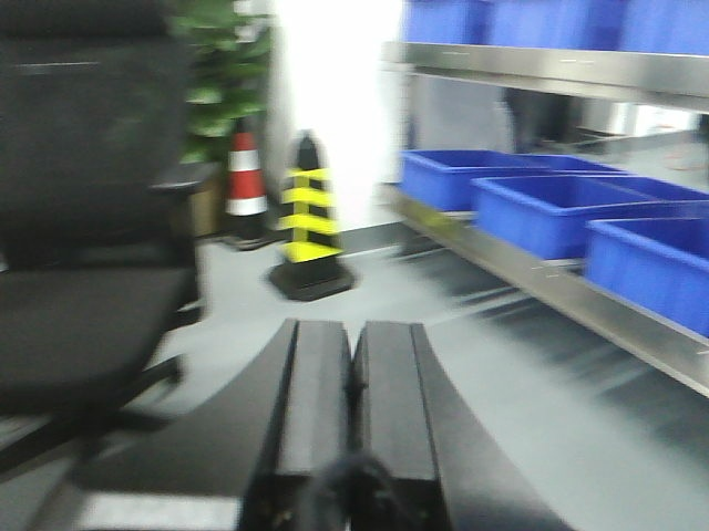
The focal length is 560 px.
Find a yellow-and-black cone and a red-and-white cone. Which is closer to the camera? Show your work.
Yellow-and-black cone: at (311, 273), depth ~ 213.9 cm
Red-and-white cone: at (247, 205), depth ~ 256.2 cm
Compare the depths: 213.9 < 256.2
Closer to the camera: yellow-and-black cone
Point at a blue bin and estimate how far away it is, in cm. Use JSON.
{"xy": [648, 260], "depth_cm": 127.2}
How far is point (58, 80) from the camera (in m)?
1.333
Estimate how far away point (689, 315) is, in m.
1.202
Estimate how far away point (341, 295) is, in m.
2.143
